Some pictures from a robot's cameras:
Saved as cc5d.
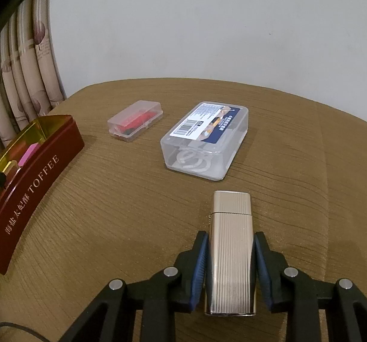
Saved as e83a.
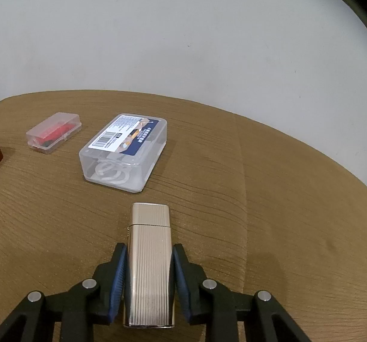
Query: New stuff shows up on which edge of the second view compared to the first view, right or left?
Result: right
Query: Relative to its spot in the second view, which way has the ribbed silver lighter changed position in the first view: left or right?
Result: right
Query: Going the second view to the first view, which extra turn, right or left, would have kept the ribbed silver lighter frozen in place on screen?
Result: right
